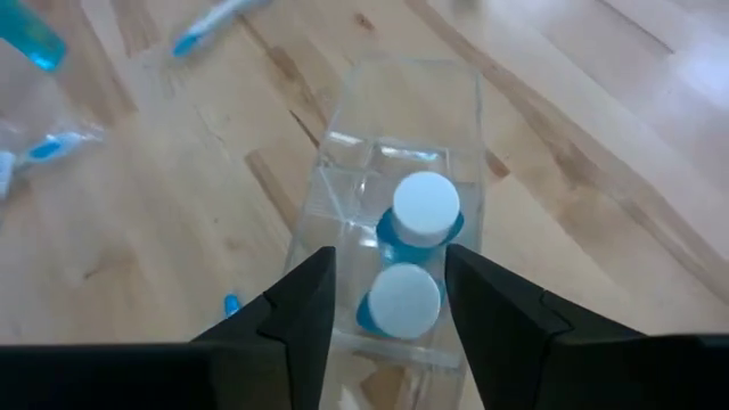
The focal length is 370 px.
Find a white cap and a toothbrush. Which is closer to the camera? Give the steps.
White cap: at (403, 300), depth: about 11.7 cm
Toothbrush: at (206, 29), depth: about 27.4 cm
Compare the depths: 11.7 < 27.4
Closer to the camera: white cap
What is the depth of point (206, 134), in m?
0.25
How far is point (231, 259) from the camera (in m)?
0.22
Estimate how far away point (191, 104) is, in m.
0.26
